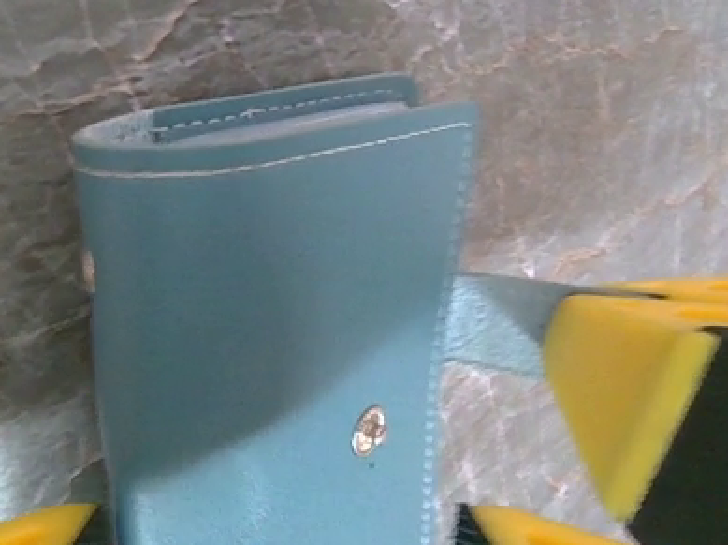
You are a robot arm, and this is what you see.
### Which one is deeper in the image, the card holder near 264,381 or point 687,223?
Probably point 687,223.

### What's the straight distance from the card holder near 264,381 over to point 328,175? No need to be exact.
I'd say 1 inch.

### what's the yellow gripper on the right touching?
the blue-green strap

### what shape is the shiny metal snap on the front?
round, looks oval at this angle

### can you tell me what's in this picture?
a blue-green stitched case, like a wallet or small notebook cover, sits on a grey-brown marbled surface while a yellow and black gripper has hold of its strap.

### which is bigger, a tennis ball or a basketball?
a basketball is bigger than a tennis ball.

